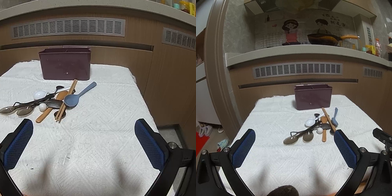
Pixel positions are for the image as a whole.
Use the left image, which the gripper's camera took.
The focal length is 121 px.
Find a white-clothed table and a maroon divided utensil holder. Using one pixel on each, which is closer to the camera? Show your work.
White-clothed table: at (94, 137), depth: about 22.8 cm
Maroon divided utensil holder: at (66, 65), depth: about 41.6 cm
Compare the depths: 22.8 < 41.6
Closer to the camera: white-clothed table
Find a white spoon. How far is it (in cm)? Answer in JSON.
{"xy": [40, 94], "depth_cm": 33.6}
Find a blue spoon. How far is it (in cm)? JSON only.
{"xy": [73, 99], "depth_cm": 32.9}
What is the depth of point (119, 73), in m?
0.490
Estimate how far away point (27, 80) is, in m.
0.445
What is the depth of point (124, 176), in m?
0.150
